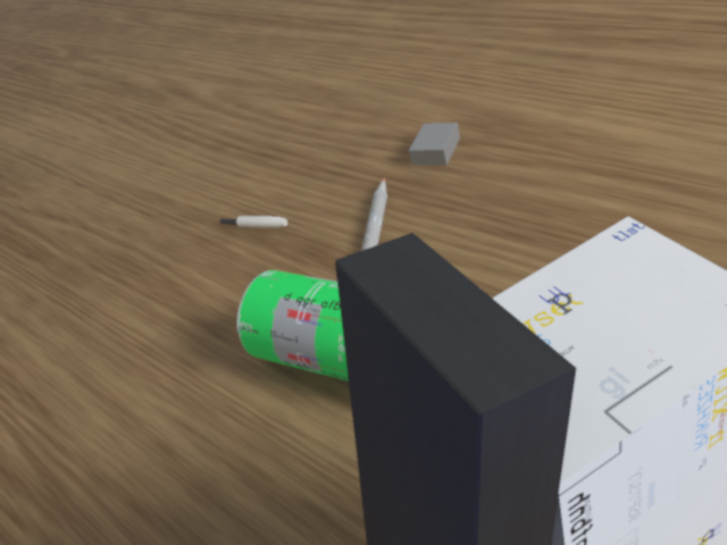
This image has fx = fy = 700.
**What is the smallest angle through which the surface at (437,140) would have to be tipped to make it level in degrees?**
0°

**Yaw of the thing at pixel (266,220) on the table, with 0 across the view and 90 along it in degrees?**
20°

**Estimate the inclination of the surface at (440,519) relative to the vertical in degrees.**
11°

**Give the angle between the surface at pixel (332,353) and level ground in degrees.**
68°

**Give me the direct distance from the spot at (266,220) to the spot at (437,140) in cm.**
15 cm

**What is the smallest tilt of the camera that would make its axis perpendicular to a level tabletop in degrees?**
51°

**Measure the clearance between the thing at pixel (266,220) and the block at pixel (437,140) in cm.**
11 cm

